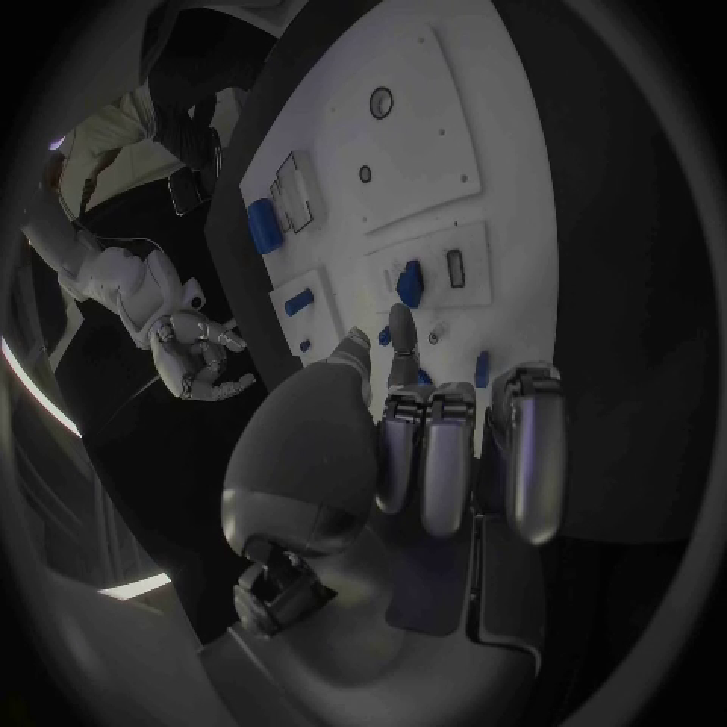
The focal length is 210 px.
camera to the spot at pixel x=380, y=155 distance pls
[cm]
Around 13.3cm.
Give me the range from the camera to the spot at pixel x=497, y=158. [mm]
About 95mm from the camera.
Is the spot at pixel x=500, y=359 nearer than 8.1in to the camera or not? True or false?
true
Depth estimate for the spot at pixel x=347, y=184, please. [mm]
It's about 164mm away.
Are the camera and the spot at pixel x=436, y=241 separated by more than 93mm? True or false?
true
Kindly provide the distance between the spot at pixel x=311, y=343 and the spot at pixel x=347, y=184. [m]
About 0.185m.
